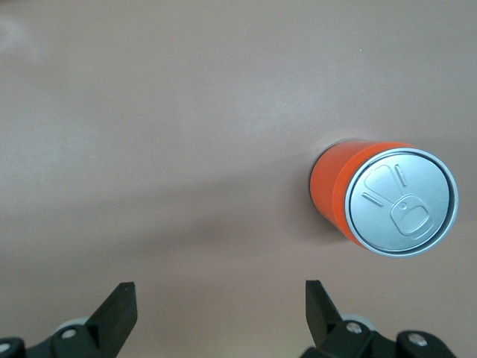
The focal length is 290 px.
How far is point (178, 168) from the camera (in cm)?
63.0
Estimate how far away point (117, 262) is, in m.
0.666
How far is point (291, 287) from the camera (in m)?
0.666
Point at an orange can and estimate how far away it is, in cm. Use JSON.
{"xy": [386, 193], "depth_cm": 42.2}
